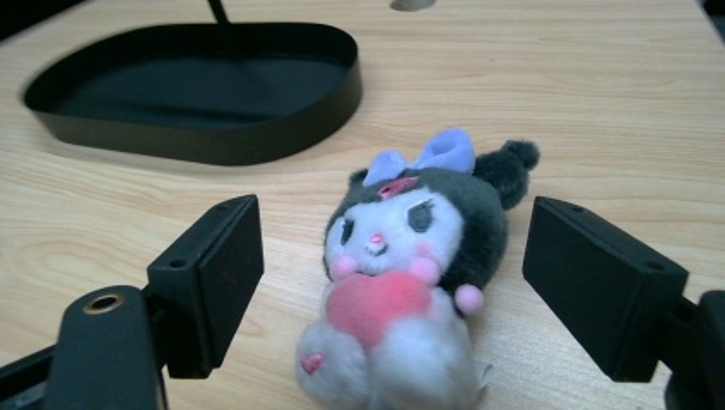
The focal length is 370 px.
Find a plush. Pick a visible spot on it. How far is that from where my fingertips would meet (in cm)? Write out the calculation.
Where the fingertips would meet: pixel (391, 226), depth ≈ 11.2 cm
Plush: pixel (416, 234), depth ≈ 11.9 cm
Forward = object depth - fingertip depth = 11.9 - 11.2 = 0.7 cm
Right of the fingertips ≈ 0.9 cm
Down from the fingertips ≈ 0.3 cm
Distance = √(forward² + right² + down²) = √(0.7² + 0.9² + 0.3²) = 1.2 cm
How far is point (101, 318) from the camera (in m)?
0.058
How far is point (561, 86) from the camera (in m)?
0.258
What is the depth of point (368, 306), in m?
0.102
